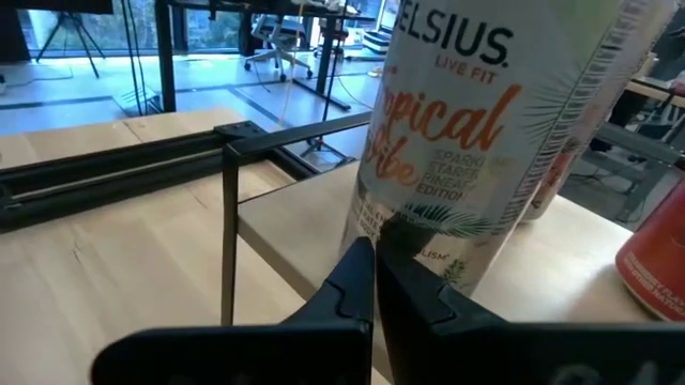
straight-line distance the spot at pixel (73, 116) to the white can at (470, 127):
107 inches
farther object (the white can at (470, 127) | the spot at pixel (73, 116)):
the spot at pixel (73, 116)
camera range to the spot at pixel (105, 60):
117 inches
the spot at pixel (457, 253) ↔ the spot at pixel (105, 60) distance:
148 inches
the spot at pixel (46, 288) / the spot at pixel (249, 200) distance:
9 inches
